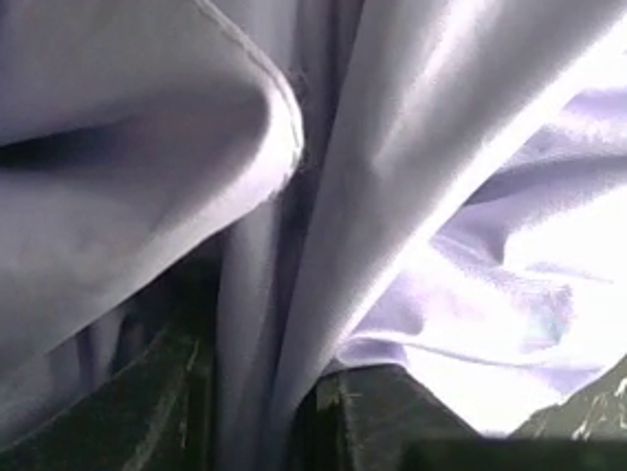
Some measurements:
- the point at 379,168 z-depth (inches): 4
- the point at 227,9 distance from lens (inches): 4
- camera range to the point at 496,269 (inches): 5
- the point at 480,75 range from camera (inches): 5
